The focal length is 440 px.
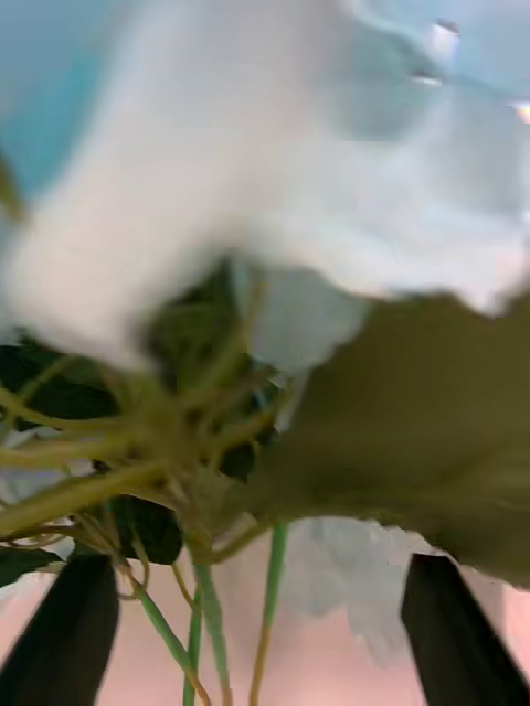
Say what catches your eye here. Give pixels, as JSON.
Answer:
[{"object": "big green leaf", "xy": [420, 442]}]

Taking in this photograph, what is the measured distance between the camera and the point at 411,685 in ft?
0.64

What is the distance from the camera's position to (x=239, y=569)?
0.697 feet

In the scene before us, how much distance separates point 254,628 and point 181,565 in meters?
0.04

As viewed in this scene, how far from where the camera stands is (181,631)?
20.3 cm

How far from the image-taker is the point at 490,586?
20.8 cm

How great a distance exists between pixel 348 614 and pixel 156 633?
0.09 meters

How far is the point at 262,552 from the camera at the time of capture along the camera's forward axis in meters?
0.21

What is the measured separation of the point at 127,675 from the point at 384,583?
0.13 m

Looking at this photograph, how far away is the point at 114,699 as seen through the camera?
19.4cm

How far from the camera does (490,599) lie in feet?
0.68

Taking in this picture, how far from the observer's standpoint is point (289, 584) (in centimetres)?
21.0

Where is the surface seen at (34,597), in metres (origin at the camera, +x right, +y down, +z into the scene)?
(-0.111, 0.119, 0.208)

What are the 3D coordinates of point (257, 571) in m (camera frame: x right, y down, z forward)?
(-0.002, 0.108, 0.212)

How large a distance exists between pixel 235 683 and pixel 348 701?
0.05 metres
